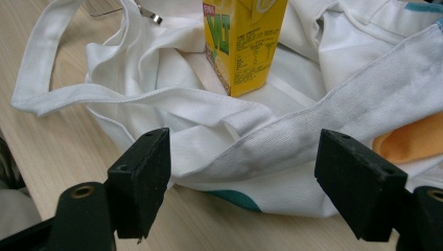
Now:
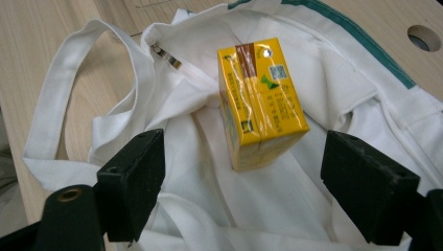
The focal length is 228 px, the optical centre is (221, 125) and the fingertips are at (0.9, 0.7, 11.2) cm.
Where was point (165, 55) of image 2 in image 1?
[147, 13]
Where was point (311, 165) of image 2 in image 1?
[300, 84]
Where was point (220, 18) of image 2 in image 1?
out of view
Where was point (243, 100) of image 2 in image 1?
out of view
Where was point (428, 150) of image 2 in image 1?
[392, 28]
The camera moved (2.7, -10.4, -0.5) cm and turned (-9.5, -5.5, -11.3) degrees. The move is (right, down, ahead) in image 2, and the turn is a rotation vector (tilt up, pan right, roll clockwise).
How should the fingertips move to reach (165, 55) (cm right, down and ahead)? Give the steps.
Same point in image 1: (147, 13)
Lens distortion: small
Without the rotation = (147, 13) rotated by (9.5, 5.5, 11.3) degrees = (193, -47)
Shift in y = -47 − 55 = -102 px
Pixels from centre = -47 − 125 = -172 px
Depth = (focal length × move down − pixels from centre × move ahead) / shift = (228 × (-10.4) − (-172) × (-0.5)) / (-102) = (-2371.2 − 86) / (-102) = -2457.2 / (-102) = 24.1 cm
Right of the camera = (x − centre x) × depth / focal length = (165 − 221) × 24.1 / 228 = -5.9 cm
Down from the camera = (y − centre y) × depth / focal length = (55 − 125) × 24.1 / 228 = -7.4 cm
From the fingertips = (right, down, depth) − fingertips = (-5.9, -7.4, 24.1) − (0.9, 0.7, 11.2) = (-6.8, -8.1, 12.9) cm
Would closing now pinch that exact spot? no
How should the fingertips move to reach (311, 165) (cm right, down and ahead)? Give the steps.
Same point in image 1: (300, 84)
Lens distortion: small
Without the rotation = (300, 84) rotated by (9.5, 5.5, 11.3) degrees = (340, 61)
Shift in y = 61 − 165 = -104 px
Pixels from centre = 61 − 125 = -64 px
Depth = (focal length × move down − pixels from centre × move ahead) / shift = (228 × (-10.4) − (-64) × (-0.5)) / (-104) = (-2371.2 − 32) / (-104) = -2403.2 / (-104) = 23.1 cm
Right of the camera = (x − centre x) × depth / focal length = (311 − 221) × 23.1 / 228 = 9.1 cm
Down from the camera = (y − centre y) × depth / focal length = (165 − 125) × 23.1 / 228 = 4.1 cm
From the fingertips = (right, down, depth) − fingertips = (9.1, 4.1, 23.1) − (0.9, 0.7, 11.2) = (8.2, 3.4, 11.9) cm
Would closing now pinch that exact spot? no
